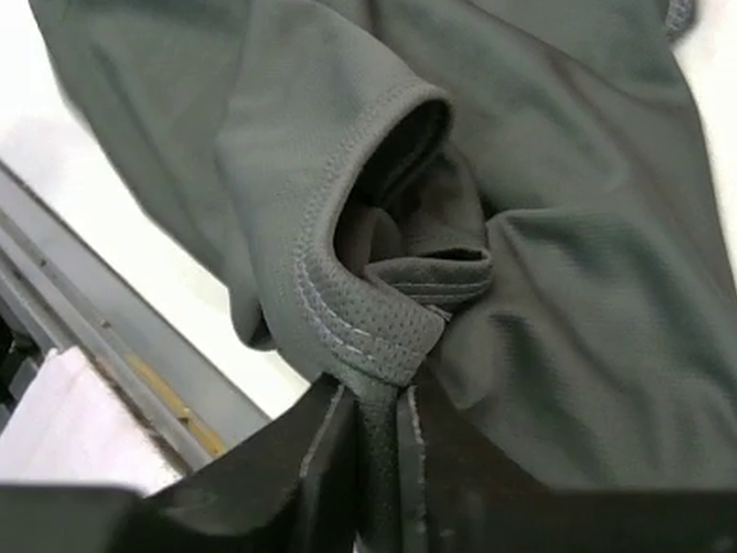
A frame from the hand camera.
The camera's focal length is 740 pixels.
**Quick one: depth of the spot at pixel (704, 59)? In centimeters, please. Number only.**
22.5

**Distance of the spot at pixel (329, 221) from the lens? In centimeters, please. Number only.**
13.7

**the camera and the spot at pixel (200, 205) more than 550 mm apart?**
no

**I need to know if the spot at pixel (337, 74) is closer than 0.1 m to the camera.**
no

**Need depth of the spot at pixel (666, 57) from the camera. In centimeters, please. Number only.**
22.0

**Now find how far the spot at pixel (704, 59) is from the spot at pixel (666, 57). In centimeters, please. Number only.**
1.5

